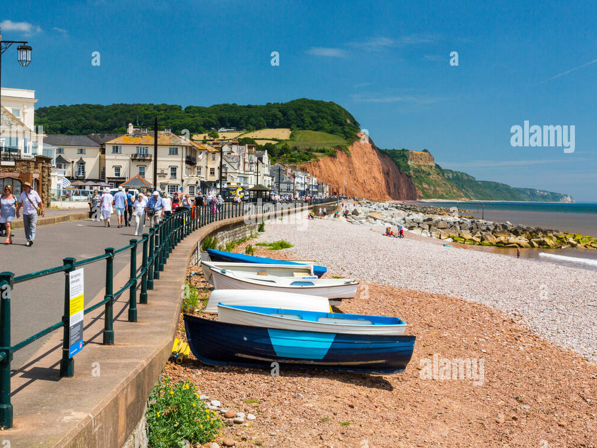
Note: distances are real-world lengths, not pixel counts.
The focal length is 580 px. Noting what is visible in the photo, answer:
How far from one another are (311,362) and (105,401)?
5446 mm

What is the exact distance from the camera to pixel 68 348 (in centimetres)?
470

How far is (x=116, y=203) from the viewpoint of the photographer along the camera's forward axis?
85.7 feet

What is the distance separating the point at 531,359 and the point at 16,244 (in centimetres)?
1370

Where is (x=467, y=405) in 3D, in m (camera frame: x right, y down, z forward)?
(2.74, 2.94, 9.44)

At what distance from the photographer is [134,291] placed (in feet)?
23.5

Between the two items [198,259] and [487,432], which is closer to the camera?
[487,432]

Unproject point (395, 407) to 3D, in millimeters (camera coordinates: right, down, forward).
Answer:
(1481, 2798, 8863)

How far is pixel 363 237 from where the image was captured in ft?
140

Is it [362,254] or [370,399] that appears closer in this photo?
[370,399]

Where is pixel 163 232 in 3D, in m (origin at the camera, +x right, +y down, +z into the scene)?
(-2.96, 0.19, 12.63)

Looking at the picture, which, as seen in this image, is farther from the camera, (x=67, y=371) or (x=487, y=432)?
(x=487, y=432)

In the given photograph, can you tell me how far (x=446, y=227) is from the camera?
65.5m

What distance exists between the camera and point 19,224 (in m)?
21.7

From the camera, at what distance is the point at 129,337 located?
6.43 metres

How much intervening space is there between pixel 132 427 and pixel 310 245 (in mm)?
27976

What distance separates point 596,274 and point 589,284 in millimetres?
4937

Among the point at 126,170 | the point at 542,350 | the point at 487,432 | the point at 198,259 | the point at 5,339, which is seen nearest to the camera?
the point at 5,339

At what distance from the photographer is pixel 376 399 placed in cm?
895

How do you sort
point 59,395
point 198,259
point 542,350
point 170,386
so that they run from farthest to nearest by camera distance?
point 198,259, point 542,350, point 170,386, point 59,395

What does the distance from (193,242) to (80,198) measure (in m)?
42.3

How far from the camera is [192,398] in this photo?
21.7 ft

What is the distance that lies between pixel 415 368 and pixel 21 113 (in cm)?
7122
